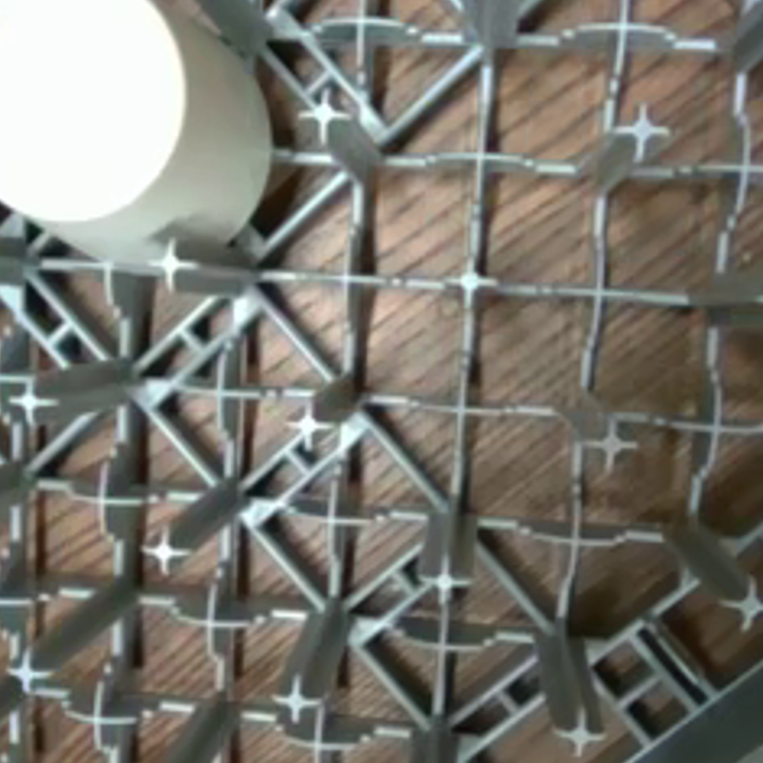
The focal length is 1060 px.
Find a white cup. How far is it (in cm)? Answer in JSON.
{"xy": [108, 125], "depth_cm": 23.9}
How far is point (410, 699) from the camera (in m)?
0.352
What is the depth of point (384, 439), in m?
0.342
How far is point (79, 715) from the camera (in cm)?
35.6
